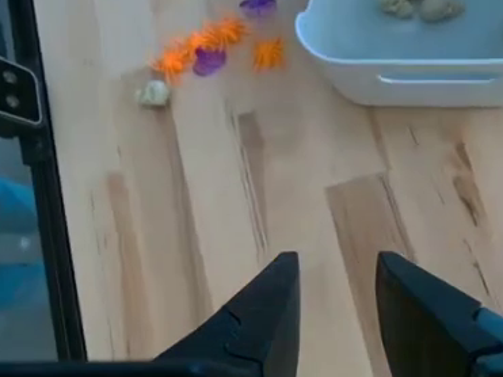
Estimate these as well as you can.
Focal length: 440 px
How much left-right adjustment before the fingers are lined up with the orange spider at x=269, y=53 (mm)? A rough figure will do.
left: 33 millimetres

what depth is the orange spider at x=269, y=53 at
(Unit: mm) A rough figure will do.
294 millimetres

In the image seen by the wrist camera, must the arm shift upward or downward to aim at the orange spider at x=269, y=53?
up

